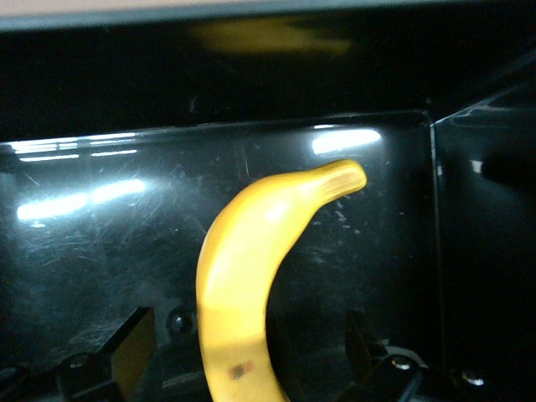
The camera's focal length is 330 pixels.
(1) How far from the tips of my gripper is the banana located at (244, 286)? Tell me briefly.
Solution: Distance from the claw tips to the banana located at (244, 286) is estimated at 3.1 centimeters.
